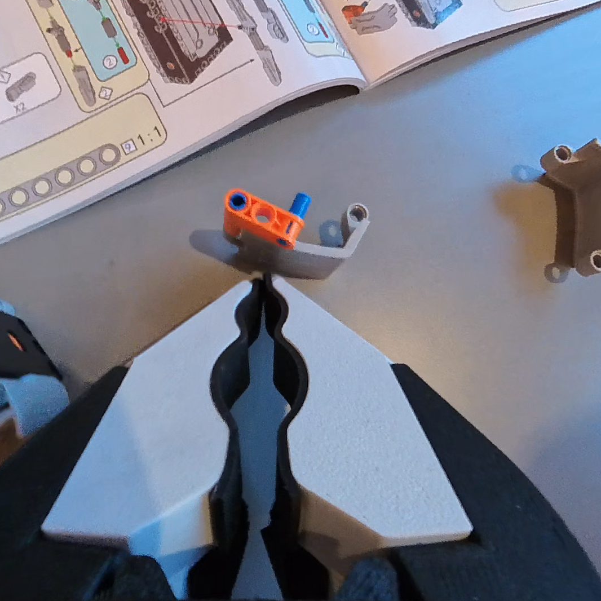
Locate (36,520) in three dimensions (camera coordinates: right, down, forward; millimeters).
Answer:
(-39, 32, 62)

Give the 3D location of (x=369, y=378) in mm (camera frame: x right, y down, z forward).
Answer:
(13, 16, 93)

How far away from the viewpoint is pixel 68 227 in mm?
148

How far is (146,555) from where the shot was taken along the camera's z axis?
62 millimetres

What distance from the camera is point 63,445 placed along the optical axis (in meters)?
0.074

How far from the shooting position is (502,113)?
0.624 feet

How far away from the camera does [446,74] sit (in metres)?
0.190

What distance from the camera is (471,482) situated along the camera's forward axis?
72 millimetres

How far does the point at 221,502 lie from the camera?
0.227ft

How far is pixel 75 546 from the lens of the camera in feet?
0.196

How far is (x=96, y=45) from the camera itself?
15.5cm

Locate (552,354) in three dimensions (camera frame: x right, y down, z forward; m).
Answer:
(0.090, 0.020, 0.171)
